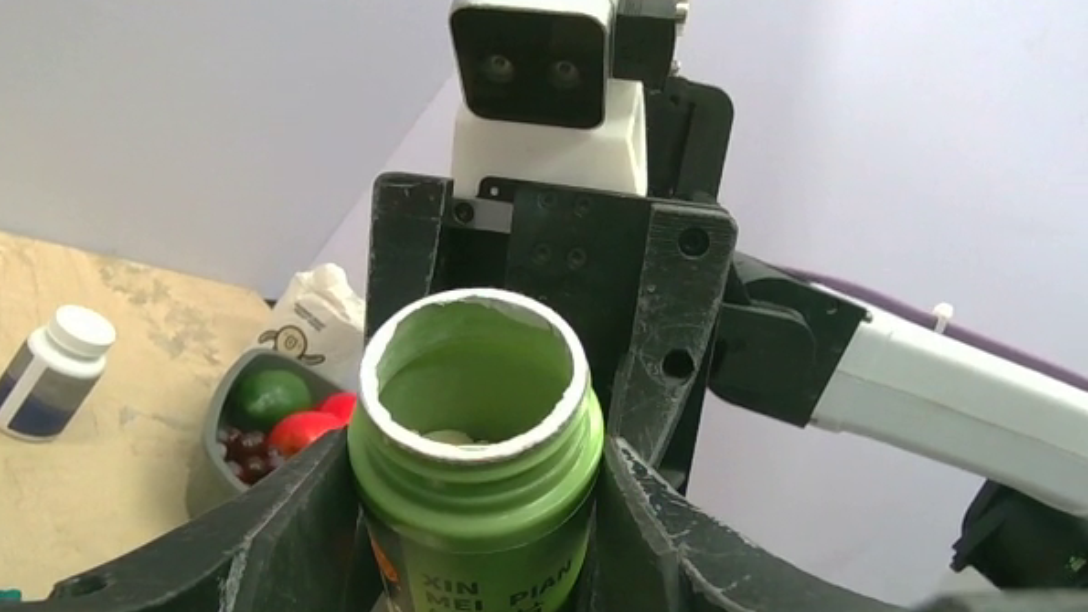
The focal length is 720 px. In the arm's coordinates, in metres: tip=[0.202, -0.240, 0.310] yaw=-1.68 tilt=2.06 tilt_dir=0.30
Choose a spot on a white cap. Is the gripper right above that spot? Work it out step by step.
White cap: at (83, 331)
Where the gripper would land: (475, 464)
Offset right in the picture ≈ -0.196 m
Offset up in the picture ≈ 0.326 m
Picture right, in the arm's axes = (cos(yaw), sin(yaw)) = (cos(-1.68), sin(-1.68)) = (-0.109, -0.994)
Picture up, in the arm's axes = (-sin(yaw), cos(yaw)) = (0.994, -0.109)
Move = offset right × picture right + offset up × picture up = -0.196 × (-0.109, -0.994) + 0.326 × (0.994, -0.109) = (0.345, 0.159) m
New position = tip + move = (0.202, -0.240) + (0.345, 0.159) = (0.547, -0.081) m
Distance to move = √(0.345² + 0.159²) = 0.380 m
Lined up (within 0.02 m)? 0.380 ≥ 0.02, so no
